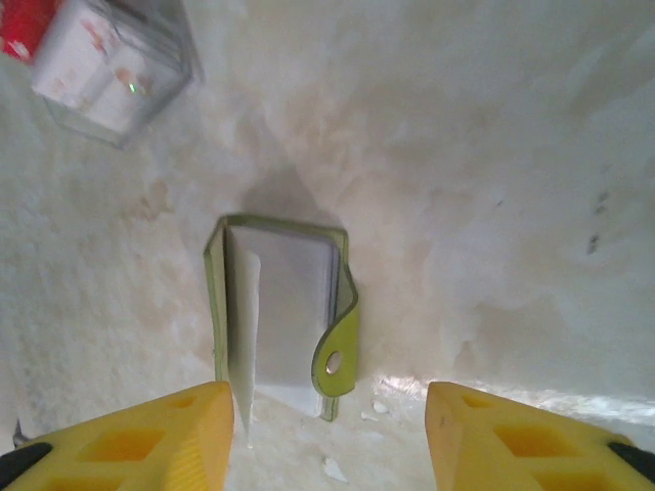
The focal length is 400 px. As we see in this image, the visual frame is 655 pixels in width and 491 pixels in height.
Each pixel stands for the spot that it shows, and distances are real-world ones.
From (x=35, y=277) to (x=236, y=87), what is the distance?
0.414 m

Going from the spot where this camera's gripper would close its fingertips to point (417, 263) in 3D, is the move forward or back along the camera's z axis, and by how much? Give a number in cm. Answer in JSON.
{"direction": "forward", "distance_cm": 8.2}

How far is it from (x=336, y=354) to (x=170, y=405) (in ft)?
0.355

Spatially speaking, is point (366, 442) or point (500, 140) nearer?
point (500, 140)

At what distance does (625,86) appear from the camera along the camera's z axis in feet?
0.404

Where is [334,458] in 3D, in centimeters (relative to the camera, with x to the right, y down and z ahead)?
(0.4, 11.6, 22.3)

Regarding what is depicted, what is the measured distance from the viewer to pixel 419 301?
177 millimetres

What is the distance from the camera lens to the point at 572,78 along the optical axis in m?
0.131

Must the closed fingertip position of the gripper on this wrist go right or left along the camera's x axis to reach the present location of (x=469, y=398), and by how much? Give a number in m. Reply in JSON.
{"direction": "right", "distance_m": 0.028}

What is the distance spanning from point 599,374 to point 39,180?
1.662 ft

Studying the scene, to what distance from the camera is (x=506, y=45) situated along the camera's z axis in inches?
5.56

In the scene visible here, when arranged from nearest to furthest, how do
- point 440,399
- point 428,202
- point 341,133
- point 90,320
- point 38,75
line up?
point 440,399 < point 428,202 < point 341,133 < point 38,75 < point 90,320

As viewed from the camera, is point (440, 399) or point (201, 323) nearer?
point (440, 399)

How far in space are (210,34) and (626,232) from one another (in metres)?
0.228

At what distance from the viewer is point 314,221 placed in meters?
0.205

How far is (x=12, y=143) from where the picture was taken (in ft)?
1.498

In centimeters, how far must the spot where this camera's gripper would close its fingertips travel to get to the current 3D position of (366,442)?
13.2

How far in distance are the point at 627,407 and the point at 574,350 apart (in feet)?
0.078

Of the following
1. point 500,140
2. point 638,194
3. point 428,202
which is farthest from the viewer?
point 428,202

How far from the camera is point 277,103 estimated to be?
20.9cm

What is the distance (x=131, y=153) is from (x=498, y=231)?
27.0cm

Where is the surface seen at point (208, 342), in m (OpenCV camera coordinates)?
(-0.083, 0.064, 0.280)

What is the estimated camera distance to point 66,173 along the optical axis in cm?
38.0

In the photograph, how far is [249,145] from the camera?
22.6 centimetres

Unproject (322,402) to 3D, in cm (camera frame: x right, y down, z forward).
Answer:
(-0.3, 8.1, 21.3)

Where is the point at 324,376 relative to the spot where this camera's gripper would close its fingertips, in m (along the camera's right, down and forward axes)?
(-0.002, 0.020, 0.081)

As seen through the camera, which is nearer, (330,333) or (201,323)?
(330,333)
